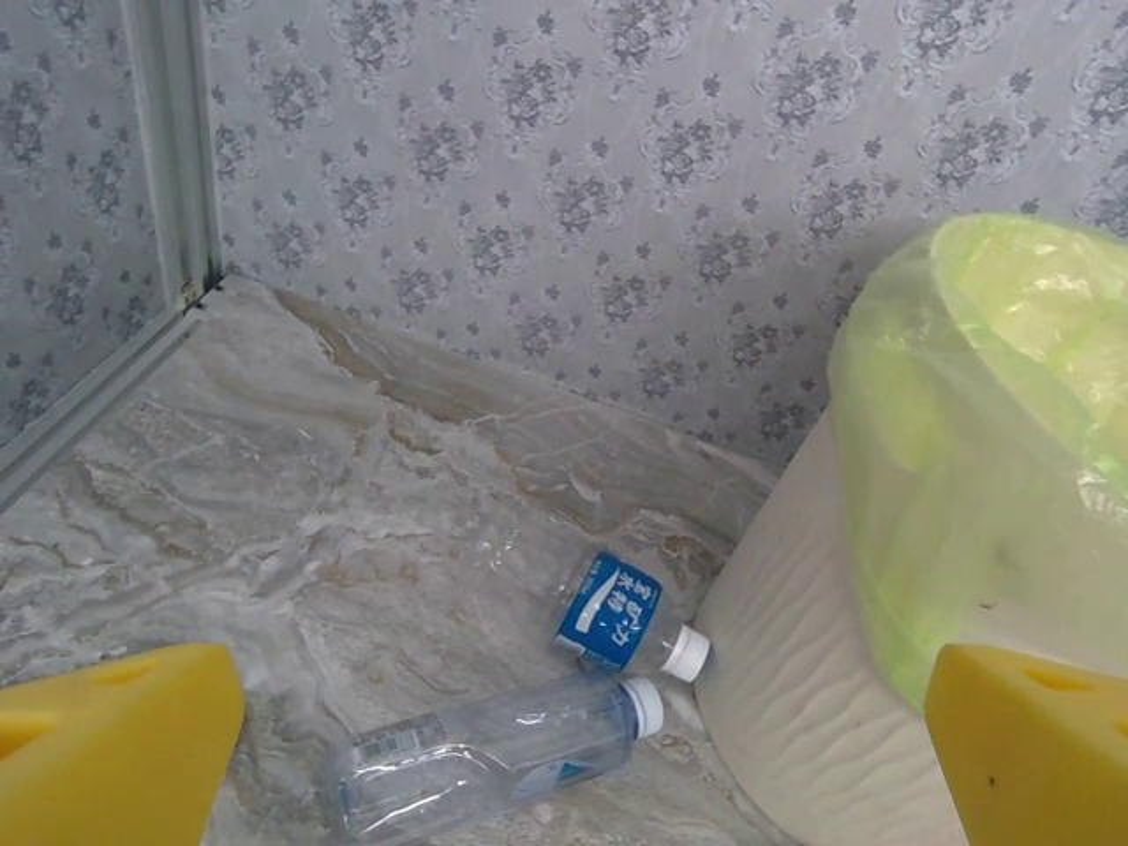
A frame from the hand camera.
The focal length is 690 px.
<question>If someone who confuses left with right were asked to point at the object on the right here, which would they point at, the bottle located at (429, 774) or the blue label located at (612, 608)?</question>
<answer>the bottle</answer>
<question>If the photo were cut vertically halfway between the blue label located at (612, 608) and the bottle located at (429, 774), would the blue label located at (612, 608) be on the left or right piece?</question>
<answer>right</answer>
